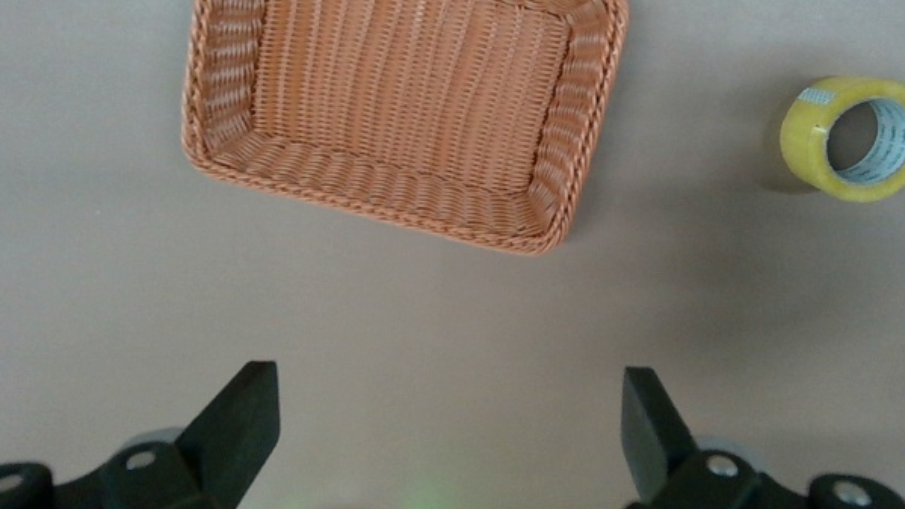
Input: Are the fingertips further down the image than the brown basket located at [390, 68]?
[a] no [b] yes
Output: b
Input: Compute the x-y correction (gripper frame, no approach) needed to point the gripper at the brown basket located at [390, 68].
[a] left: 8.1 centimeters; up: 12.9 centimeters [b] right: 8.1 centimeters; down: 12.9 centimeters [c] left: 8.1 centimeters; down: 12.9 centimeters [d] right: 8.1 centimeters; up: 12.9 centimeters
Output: a
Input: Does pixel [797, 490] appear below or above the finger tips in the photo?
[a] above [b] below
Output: b
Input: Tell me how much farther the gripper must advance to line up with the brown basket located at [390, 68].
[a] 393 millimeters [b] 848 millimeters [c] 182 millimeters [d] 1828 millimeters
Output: a
